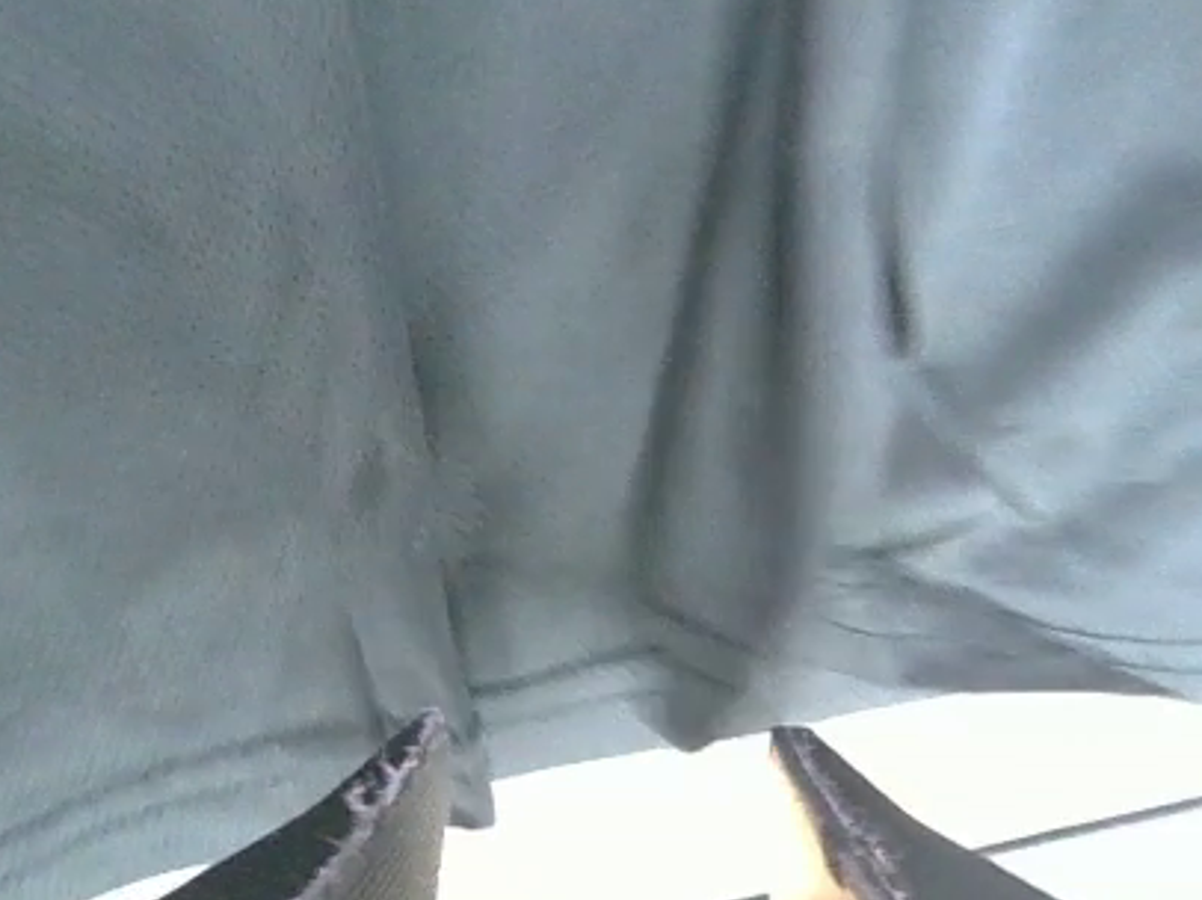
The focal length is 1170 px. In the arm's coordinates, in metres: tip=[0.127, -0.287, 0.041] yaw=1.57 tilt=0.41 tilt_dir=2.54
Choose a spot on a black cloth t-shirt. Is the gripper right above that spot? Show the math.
Black cloth t-shirt: at (593, 324)
Going straight down, the gripper lands at: (561, 617)
Gap right in the picture ≈ 0.006 m
Gap up in the picture ≈ 0.046 m
Picture right, in the arm's axes = (cos(yaw), sin(yaw)) = (cos(1.57), sin(1.57)) = (0.001, 1.000)
Picture up, in the arm's axes = (-sin(yaw), cos(yaw)) = (-1.000, 0.001)
Move = gap right * picture right + gap up * picture up = 0.006 * (0.001, 1.000) + 0.046 * (-1.000, 0.001) = (-0.046, 0.006) m
New position = tip + move = (0.127, -0.287) + (-0.046, 0.006) = (0.081, -0.281) m
Length of the move = sqrt((-0.046)^2 + 0.006^2) = 0.046 m
Lined up (within 0.02 m)? 0.046 >= 0.02, so no
